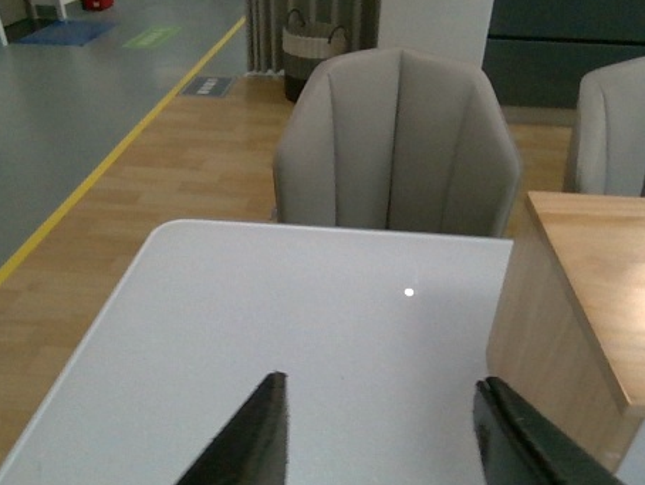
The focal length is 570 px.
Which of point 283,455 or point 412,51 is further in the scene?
point 412,51

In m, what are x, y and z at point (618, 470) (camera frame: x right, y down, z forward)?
(0.181, 0.139, 0.336)

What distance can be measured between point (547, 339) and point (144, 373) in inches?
16.41

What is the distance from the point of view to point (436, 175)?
3.480 feet

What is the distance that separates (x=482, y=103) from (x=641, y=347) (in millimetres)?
720

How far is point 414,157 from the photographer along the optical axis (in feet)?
3.463

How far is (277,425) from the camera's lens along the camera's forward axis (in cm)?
8.3

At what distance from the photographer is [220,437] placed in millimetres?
80

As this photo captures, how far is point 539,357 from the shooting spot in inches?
17.79

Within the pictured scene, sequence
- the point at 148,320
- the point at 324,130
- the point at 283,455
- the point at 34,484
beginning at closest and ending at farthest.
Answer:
the point at 283,455, the point at 34,484, the point at 148,320, the point at 324,130

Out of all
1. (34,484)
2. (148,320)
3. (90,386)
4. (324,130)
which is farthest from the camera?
(324,130)

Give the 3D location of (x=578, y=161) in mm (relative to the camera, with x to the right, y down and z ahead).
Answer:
(488, -153, 1081)

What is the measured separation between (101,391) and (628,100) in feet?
3.572

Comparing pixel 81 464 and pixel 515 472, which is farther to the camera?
pixel 81 464

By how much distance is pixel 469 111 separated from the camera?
1.004 metres

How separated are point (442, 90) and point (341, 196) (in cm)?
26.0

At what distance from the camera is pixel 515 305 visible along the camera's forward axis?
20.87 inches

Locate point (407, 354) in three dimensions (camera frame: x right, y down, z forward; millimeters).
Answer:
(98, 130, 651)

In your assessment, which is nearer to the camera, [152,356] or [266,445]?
[266,445]

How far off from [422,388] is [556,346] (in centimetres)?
21.6

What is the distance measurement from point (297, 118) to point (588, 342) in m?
0.705

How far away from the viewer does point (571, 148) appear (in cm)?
110.7

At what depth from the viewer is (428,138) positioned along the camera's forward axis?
1038mm
